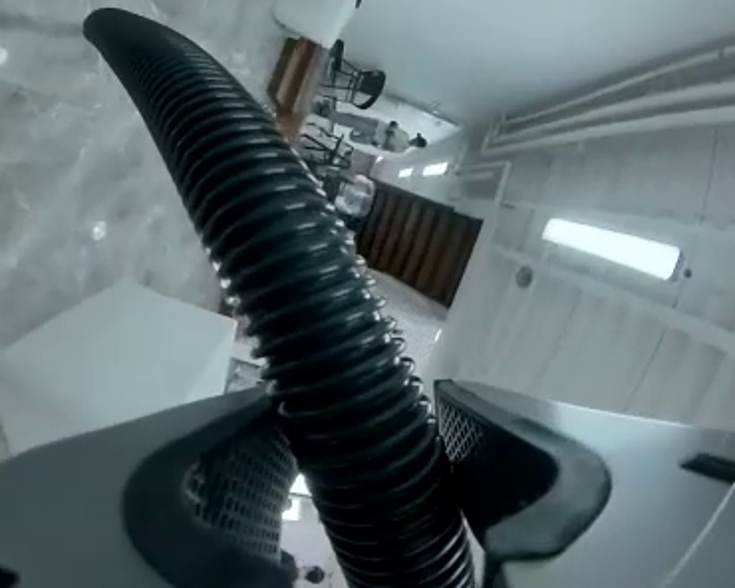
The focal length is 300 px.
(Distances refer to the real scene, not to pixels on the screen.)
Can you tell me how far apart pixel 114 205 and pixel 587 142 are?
3.545 m

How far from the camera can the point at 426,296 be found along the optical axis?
432.0 centimetres

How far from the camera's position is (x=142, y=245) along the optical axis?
1.215 metres

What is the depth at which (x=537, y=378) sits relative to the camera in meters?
2.443

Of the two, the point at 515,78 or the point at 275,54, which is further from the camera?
the point at 515,78

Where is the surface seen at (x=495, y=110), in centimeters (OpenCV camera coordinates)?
(160.2, -220.3, 306.9)

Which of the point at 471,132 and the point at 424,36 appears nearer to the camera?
the point at 424,36

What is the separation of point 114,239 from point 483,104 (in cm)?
380.1

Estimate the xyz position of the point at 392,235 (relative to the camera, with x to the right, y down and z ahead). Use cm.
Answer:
(40.0, -93.0, 471.7)

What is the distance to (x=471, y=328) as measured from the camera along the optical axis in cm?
357.0

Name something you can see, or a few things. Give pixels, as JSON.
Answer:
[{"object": "hose", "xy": [269, 223]}]

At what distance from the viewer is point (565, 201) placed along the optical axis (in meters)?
2.472

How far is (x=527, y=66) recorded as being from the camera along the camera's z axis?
1957 millimetres

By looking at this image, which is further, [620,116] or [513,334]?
[513,334]

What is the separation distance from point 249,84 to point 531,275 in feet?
8.667

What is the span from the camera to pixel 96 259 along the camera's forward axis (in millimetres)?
910

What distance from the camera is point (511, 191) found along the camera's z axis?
10.729 ft

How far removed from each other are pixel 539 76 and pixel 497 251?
6.021ft
